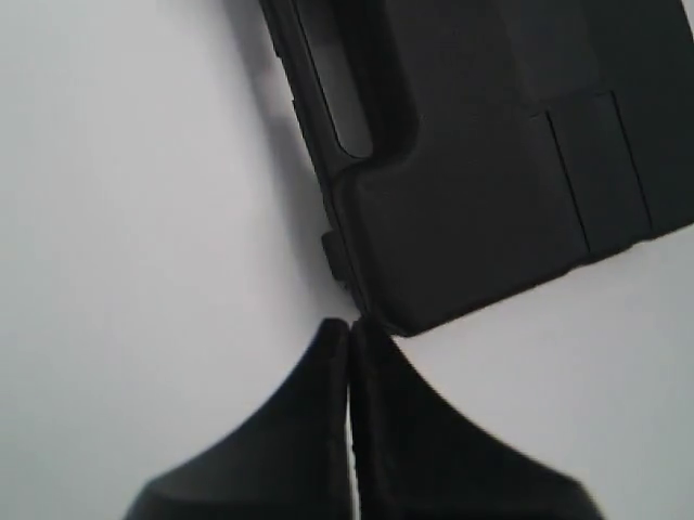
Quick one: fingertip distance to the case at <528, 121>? The case at <528, 121> sits 184mm from the gripper's fingertips.
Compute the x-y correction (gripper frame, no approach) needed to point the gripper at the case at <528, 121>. Aligning the claw with the case at <528, 121> in the gripper frame takes 86mm to the right and 33mm up.
